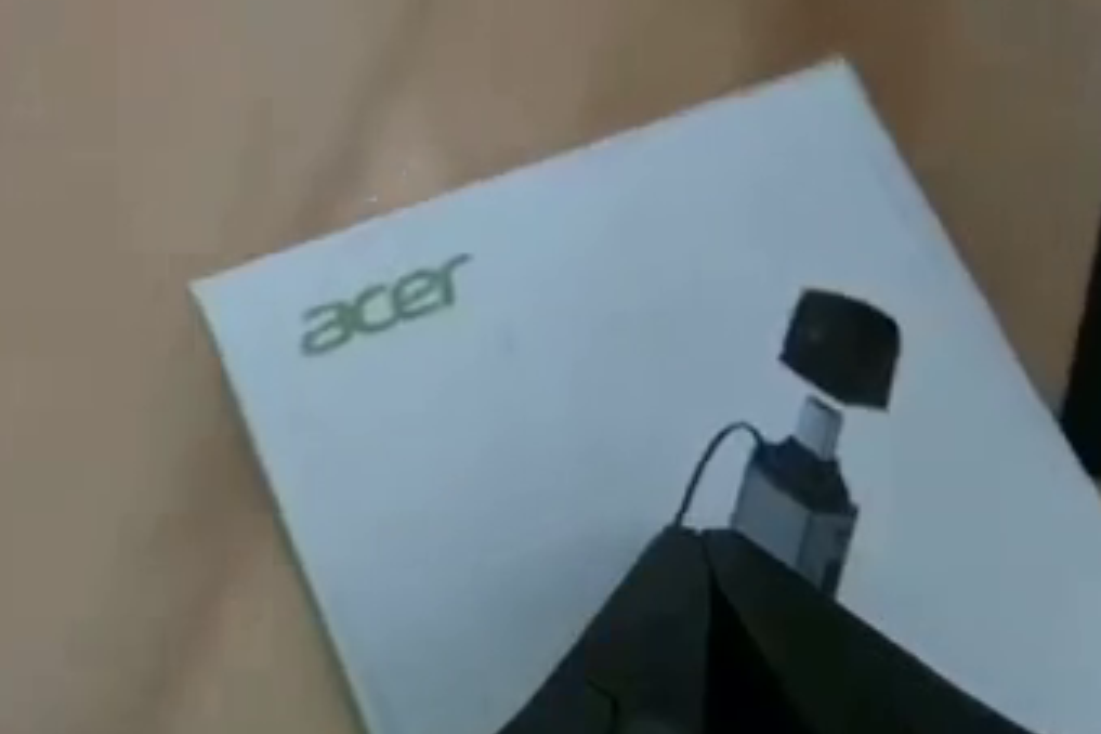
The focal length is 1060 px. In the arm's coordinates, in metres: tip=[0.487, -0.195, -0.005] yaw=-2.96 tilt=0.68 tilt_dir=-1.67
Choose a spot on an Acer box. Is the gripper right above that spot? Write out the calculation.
Acer box: at (618, 404)
Going straight down, the gripper lands at: (691, 562)
Error right in the picture ≈ -0.011 m
Error up in the picture ≈ 0.012 m
Picture right, in the arm's axes = (cos(yaw), sin(yaw)) = (cos(-2.96), sin(-2.96)) = (-0.984, -0.181)
Picture up, in the arm's axes = (-sin(yaw), cos(yaw)) = (0.181, -0.984)
Move = error right × picture right + error up × picture up = -0.011 × (-0.984, -0.181) + 0.012 × (0.181, -0.984) = (0.013, -0.010) m
Goal = tip + move = (0.487, -0.195) + (0.013, -0.010) = (0.500, -0.205) m
Length of the move = √(0.013² + (-0.010)²) = 0.016 m
Lined up (within 0.02 m)? 0.016 < 0.02, so yes
